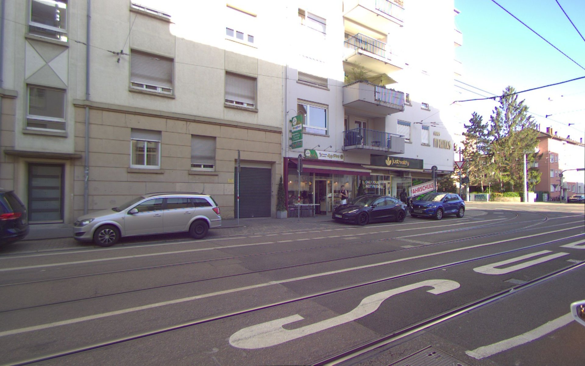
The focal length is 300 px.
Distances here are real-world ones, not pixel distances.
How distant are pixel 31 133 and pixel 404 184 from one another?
23682 millimetres

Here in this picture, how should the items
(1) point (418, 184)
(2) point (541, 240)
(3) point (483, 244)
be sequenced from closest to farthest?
1. (3) point (483, 244)
2. (2) point (541, 240)
3. (1) point (418, 184)

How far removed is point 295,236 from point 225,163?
658 centimetres

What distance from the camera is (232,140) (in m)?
15.0

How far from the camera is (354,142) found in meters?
18.0

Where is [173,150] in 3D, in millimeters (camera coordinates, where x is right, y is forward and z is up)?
(-5476, 13499, 1500)

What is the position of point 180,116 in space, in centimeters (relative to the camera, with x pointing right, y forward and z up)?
(-517, 1362, 302)

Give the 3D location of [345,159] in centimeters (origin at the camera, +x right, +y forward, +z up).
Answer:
(330, 1940, 161)

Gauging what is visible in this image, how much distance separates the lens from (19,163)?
35.1 feet

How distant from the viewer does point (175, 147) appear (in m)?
13.6

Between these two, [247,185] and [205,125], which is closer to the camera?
[205,125]

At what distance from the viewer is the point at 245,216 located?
15647mm

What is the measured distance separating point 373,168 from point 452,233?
38.4 feet

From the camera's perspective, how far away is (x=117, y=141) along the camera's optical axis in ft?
40.4

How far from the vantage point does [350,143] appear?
1833 cm

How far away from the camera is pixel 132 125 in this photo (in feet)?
41.5

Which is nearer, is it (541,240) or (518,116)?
(541,240)

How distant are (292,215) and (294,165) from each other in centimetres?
295

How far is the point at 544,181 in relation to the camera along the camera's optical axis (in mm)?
57734

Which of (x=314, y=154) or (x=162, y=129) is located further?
(x=314, y=154)

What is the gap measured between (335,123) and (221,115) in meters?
7.45

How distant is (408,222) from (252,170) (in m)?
8.36

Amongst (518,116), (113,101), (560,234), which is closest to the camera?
(560,234)
